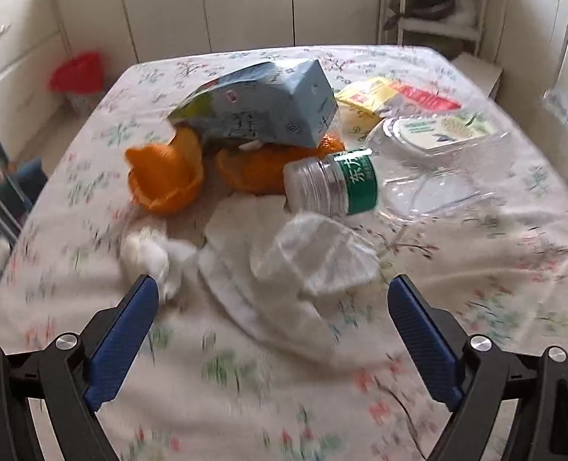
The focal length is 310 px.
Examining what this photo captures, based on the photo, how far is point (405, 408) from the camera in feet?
0.406

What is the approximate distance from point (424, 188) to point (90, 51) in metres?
1.536

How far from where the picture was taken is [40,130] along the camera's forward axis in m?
0.973

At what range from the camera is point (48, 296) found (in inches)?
6.34

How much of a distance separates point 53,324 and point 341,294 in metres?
0.178

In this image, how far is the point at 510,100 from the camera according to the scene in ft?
2.575

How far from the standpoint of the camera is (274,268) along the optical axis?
5.87 inches

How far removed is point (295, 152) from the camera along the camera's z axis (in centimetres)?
19.4

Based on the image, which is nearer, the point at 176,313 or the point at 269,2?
the point at 176,313

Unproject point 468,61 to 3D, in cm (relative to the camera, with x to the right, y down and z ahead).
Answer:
(62.2, -53.3, 77.9)

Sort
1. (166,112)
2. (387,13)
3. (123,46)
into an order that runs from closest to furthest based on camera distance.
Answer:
(166,112) < (387,13) < (123,46)

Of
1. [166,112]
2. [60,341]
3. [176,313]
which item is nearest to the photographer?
[60,341]

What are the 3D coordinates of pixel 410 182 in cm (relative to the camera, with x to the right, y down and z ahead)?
(9.7, -3.5, 22.0)

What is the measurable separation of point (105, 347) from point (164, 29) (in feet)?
4.572

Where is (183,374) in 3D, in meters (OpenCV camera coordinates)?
(-0.049, 0.074, 0.139)

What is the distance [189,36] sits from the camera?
3.573 ft

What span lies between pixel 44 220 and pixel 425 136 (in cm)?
29.3

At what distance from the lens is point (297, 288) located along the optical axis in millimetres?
149

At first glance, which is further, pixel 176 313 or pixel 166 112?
pixel 166 112

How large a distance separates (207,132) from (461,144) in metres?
0.179

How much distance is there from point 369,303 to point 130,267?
13.8cm

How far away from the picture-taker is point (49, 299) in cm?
16.0

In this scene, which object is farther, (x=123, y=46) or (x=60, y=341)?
(x=123, y=46)
